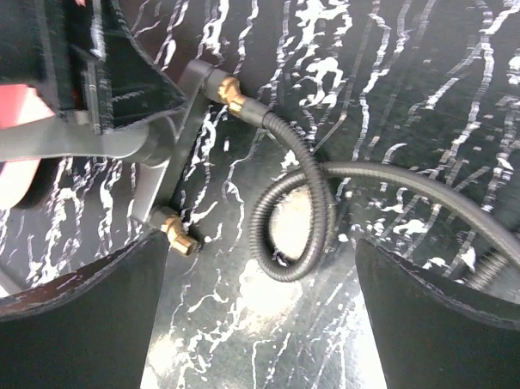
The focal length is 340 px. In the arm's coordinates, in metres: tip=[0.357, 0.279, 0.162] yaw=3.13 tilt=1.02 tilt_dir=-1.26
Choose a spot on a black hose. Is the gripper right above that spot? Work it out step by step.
Black hose: pixel (502, 240)
Going straight down, the gripper lands at: (343, 235)
Gap right in the image ≈ 0.107 m
Gap up in the image ≈ -0.003 m
Image right, in the arm's axes = (cos(yaw), sin(yaw)) = (cos(3.13), sin(3.13)) = (-1.000, 0.012)
Image up, in the arm's axes = (-sin(yaw), cos(yaw)) = (-0.012, -1.000)
Move = gap right · image right + gap up · image up = 0.107 · (-1.000, 0.012) + (-0.003) · (-0.012, -1.000) = (-0.107, 0.004) m
Goal = tip + move = (0.357, 0.279) + (-0.107, 0.004) = (0.250, 0.283) m
Length of the move = √((-0.107)² + 0.004²) = 0.107 m
Lined up (within 0.02 m)? 0.107 ≥ 0.02, so no
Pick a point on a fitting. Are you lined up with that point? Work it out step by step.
Fitting: pixel (181, 240)
Going straight down, the gripper lands at: (343, 235)
Gap right in the image ≈ -0.151 m
Gap up in the image ≈ -0.005 m
Image right, in the arm's axes = (cos(yaw), sin(yaw)) = (cos(3.13), sin(3.13)) = (-1.000, 0.012)
Image up, in the arm's axes = (-sin(yaw), cos(yaw)) = (-0.012, -1.000)
Move = gap right · image right + gap up · image up = -0.151 · (-1.000, 0.012) + (-0.005) · (-0.012, -1.000) = (0.151, 0.003) m
Goal = tip + move = (0.357, 0.279) + (0.151, 0.003) = (0.508, 0.282) m
Length of the move = √(0.151² + 0.003²) = 0.151 m
Lined up (within 0.02 m)? 0.151 ≥ 0.02, so no
